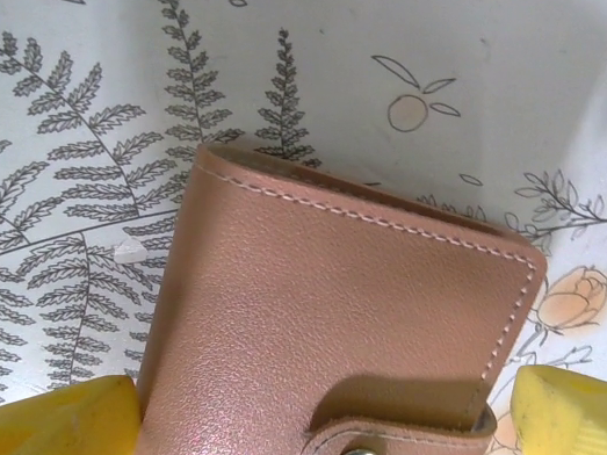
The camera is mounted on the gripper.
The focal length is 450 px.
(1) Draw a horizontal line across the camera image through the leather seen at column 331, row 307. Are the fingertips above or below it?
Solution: below
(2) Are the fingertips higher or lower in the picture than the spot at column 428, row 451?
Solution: higher
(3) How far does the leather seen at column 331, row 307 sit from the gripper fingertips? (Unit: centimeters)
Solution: 2.2 cm
